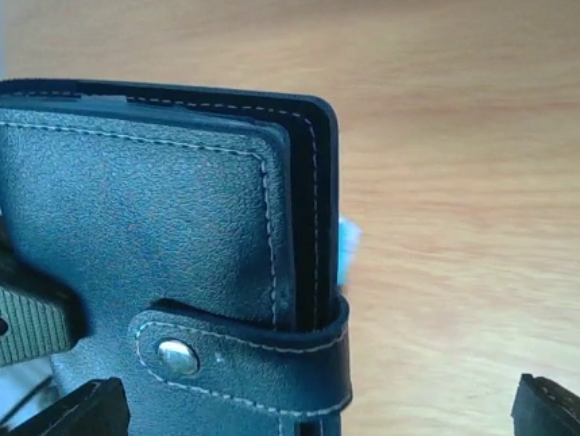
Q1. What lateral offset separates the card holder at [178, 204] from the gripper's fingertips?
A1. 2.6 cm to the left

Q2. What vertical jog, in the end effector's frame, puts the fingertips in line with the card holder?
A2. 3.2 cm up

Q3. How far must I push the gripper forward so the fingertips line up with the card holder?
A3. approximately 1.6 cm

